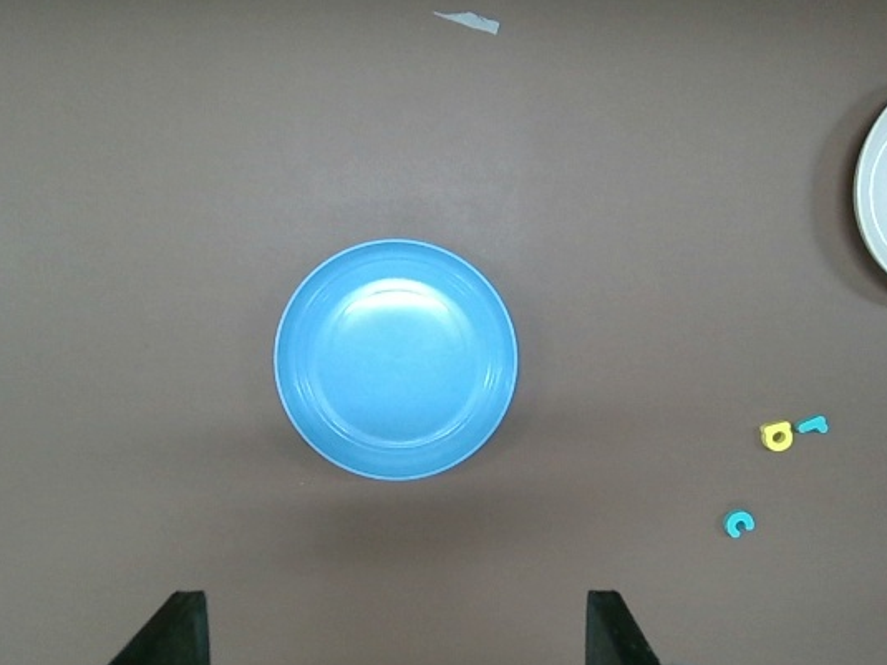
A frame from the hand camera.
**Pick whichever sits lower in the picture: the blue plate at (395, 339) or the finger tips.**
the finger tips

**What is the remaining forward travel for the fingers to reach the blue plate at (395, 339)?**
38.2 centimetres

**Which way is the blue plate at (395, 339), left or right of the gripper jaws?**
left

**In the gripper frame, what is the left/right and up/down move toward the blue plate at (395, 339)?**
left: 2.7 centimetres / up: 4.8 centimetres

